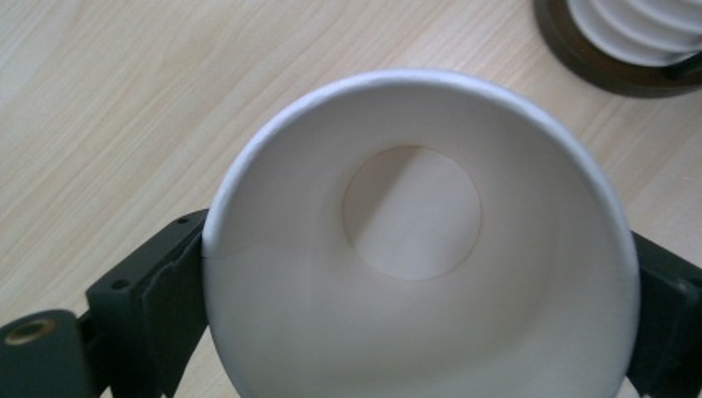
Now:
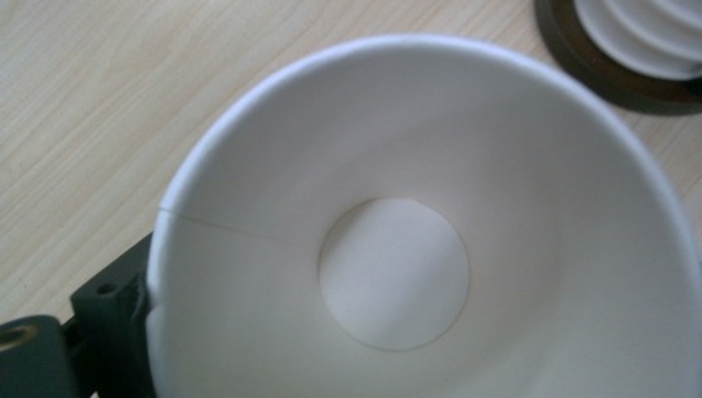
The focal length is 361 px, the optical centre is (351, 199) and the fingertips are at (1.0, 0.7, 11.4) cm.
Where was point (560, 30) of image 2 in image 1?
[554, 24]
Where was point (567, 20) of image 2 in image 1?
[560, 16]
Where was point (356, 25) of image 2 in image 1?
[374, 21]
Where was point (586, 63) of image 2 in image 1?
[576, 53]
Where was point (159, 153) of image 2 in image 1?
[208, 135]
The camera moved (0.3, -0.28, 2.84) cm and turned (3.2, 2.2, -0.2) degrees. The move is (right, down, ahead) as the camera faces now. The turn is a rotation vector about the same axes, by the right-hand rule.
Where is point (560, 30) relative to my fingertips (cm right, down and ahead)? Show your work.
Match in image 1: (554, 24)
Lens distortion: small
With the camera's turn undone = (554, 24) rotated by (-3.2, -2.2, 0.2) degrees = (532, 52)
Parallax in x = 532 - 560 = -28 px
Pixels from centre = 532 - 351 = 181 px
Depth = (focal length * move right - pixels from centre * move ahead) / parallax = (361 * 0.3 - 181 * 2.84) / (-28) = (108.3 - 514.04) / (-28) = -405.74 / (-28) = 14.5 cm
Right of the camera ≈ 8.5 cm
Down from the camera ≈ -6.9 cm
Offset = (right, down, depth) - fingertips = (8.5, -6.9, 14.5) - (1.0, 0.7, 11.4) = (7.5, -7.6, 3.1) cm
If I closed now, would that point be between the fingertips? no
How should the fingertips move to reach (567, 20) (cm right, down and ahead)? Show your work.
Match in image 1: (560, 16)
Lens distortion: small
With the camera's turn undone = (560, 16) rotated by (-3.2, -2.2, 0.2) degrees = (537, 45)
Parallax in x = 537 - 567 = -30 px
Pixels from centre = 537 - 351 = 186 px
Depth = (focal length * move right - pixels from centre * move ahead) / parallax = (361 * 0.3 - 186 * 2.84) / (-30) = (108.3 - 528.24) / (-30) = -419.94 / (-30) = 14.0 cm
Right of the camera = (x - centre x) * depth / focal length = (567 - 351) * 14.0 / 361 = 8.4 cm
Down from the camera = (y - centre y) * depth / focal length = (20 - 199) * 14.0 / 361 = -6.9 cm
Offset = (right, down, depth) - fingertips = (8.4, -6.9, 14.0) - (1.0, 0.7, 11.4) = (7.4, -7.6, 2.6) cm
If I closed now, would that point be between the fingertips? no
